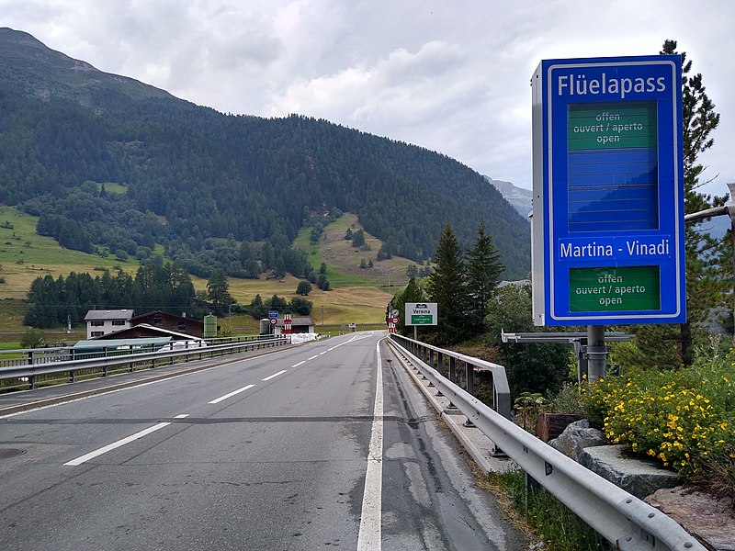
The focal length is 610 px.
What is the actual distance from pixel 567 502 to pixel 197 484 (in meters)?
3.76

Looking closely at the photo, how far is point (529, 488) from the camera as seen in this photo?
16.4ft

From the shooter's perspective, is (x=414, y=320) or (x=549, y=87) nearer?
(x=549, y=87)

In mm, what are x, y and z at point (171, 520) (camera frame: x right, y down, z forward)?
(-1575, 1966, 4879)

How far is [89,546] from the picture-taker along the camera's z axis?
4.30 meters

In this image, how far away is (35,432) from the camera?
8.85 meters

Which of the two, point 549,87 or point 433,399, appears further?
point 433,399

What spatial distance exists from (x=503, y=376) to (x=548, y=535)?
275 centimetres

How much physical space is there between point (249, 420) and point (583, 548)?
7.20 m

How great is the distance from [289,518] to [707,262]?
25293mm

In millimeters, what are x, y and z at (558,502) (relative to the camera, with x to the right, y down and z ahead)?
(1419, 1693, 4523)

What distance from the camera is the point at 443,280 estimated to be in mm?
61938

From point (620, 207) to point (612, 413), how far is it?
9.18ft

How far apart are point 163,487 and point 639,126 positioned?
6370 millimetres

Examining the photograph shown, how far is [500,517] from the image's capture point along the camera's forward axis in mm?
4848

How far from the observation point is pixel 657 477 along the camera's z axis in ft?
13.1

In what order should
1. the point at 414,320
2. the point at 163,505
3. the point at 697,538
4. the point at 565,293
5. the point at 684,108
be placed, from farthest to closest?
1. the point at 414,320
2. the point at 684,108
3. the point at 565,293
4. the point at 163,505
5. the point at 697,538

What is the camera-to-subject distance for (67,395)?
13.3 metres

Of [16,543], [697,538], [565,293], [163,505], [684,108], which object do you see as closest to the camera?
[697,538]

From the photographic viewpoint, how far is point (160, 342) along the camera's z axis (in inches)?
1510

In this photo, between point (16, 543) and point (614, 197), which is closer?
point (16, 543)

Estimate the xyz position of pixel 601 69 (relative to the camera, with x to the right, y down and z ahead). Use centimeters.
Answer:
(267, -236, 695)

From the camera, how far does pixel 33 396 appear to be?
538 inches
